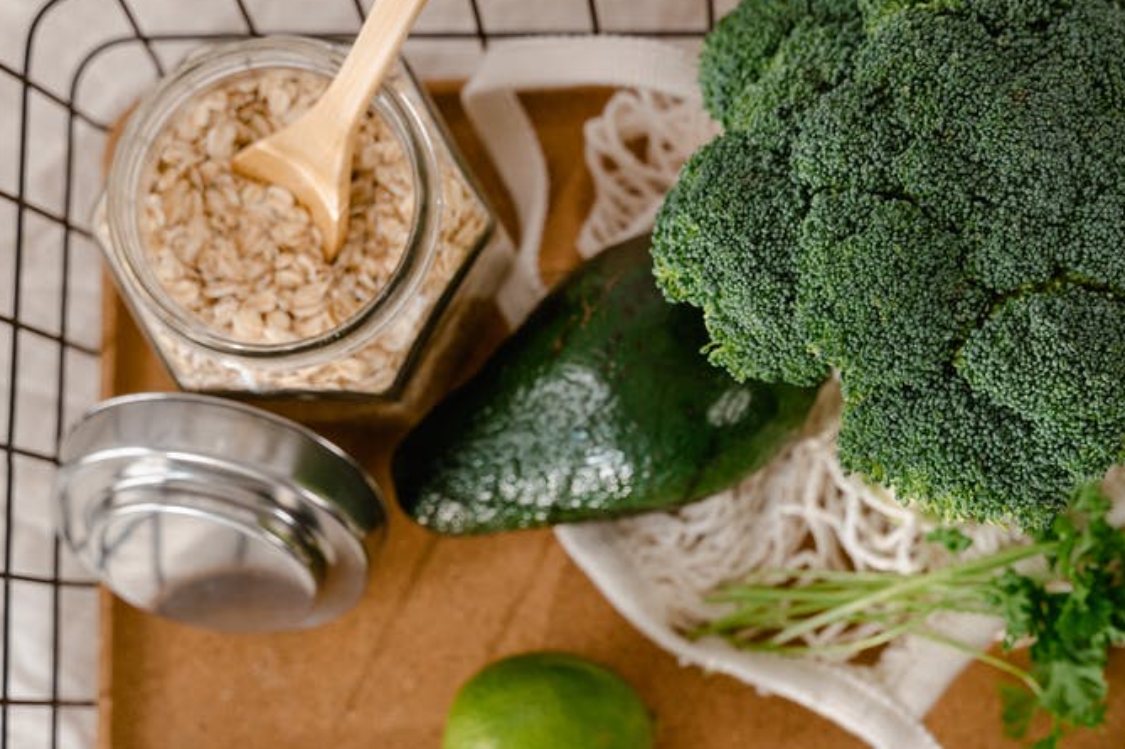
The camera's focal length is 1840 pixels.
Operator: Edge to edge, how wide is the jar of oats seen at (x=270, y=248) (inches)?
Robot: 4.1 inches
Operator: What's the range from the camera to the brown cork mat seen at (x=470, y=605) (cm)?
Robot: 54.1 centimeters
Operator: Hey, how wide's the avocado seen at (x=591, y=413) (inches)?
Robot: 2.5 inches
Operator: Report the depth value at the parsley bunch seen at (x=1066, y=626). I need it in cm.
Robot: 48.6 centimeters
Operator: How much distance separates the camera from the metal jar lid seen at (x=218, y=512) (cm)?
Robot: 48.6 centimeters
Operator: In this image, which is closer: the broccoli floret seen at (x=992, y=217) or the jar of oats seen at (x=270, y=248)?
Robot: The broccoli floret
